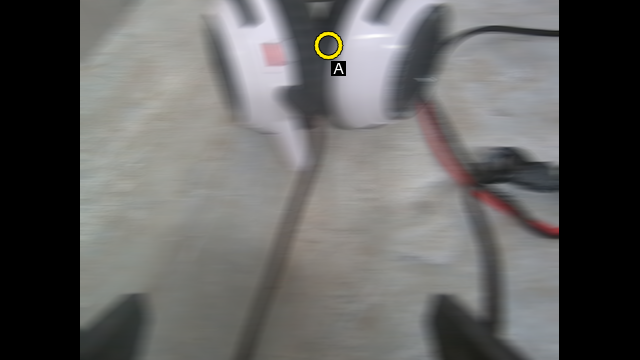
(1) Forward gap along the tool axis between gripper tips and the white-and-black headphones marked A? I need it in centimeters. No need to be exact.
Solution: 11
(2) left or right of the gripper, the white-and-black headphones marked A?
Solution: right
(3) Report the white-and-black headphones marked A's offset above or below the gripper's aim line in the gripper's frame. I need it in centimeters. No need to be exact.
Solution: up 5
